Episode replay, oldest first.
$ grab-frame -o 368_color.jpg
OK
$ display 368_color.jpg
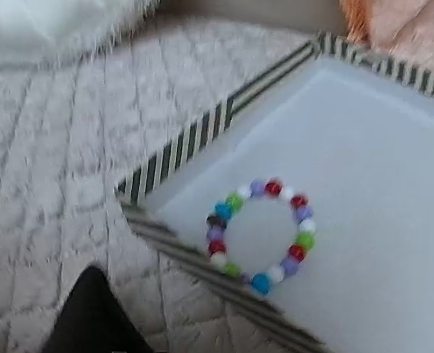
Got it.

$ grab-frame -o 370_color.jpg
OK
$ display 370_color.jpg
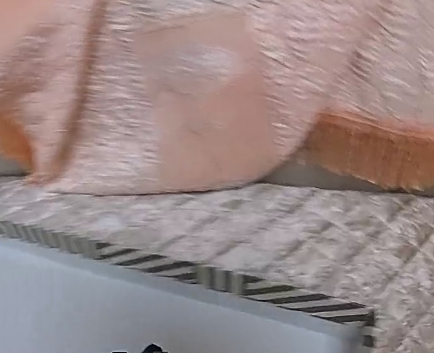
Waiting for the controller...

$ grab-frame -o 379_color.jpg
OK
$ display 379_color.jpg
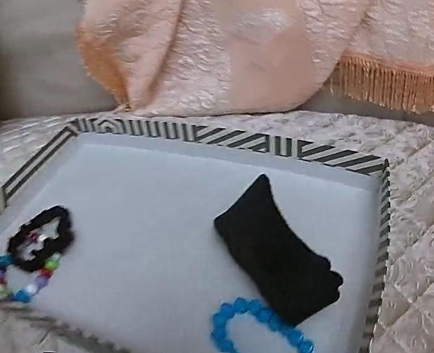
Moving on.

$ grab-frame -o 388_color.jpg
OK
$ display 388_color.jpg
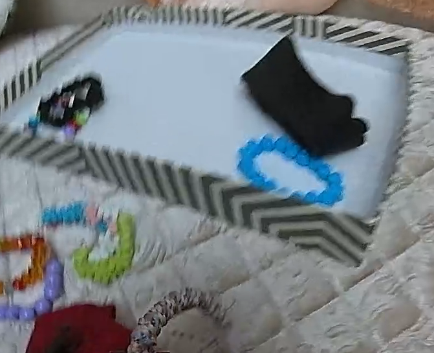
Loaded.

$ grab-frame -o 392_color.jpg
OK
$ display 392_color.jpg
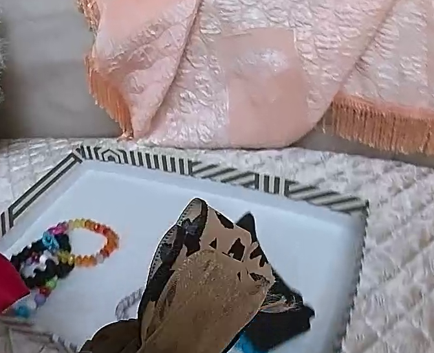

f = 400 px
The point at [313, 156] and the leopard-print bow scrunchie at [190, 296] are 420 mm apart.
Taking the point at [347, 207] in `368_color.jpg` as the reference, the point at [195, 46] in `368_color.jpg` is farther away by 189 mm.
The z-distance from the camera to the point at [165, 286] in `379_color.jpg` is 278 mm.
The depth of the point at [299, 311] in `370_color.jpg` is 225 mm.
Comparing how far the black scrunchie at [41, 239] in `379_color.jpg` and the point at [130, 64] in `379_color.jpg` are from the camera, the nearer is the black scrunchie at [41, 239] in `379_color.jpg`.
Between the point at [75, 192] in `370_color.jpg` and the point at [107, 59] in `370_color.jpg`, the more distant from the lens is the point at [75, 192] in `370_color.jpg`.
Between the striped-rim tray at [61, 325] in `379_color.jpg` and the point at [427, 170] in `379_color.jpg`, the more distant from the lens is the point at [427, 170] in `379_color.jpg`.
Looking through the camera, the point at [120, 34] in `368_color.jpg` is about 414 mm away.
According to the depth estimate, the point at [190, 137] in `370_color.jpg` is 321 mm from the camera.
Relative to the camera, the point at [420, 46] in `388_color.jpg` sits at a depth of 393 mm.
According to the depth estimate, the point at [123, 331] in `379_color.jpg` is 249 mm from the camera.
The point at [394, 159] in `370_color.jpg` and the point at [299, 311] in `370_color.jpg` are 150 mm apart.
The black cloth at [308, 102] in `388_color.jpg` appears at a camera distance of 261 mm.
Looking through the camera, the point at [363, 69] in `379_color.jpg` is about 414 mm away.
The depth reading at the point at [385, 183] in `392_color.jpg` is 438 mm.
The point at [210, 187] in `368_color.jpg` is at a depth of 252 mm.
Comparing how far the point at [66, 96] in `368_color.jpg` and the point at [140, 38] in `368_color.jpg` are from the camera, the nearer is the point at [66, 96] in `368_color.jpg`.
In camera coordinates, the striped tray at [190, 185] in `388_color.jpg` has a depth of 221 mm.
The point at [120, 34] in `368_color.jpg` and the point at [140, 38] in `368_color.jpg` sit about 39 mm from each other.
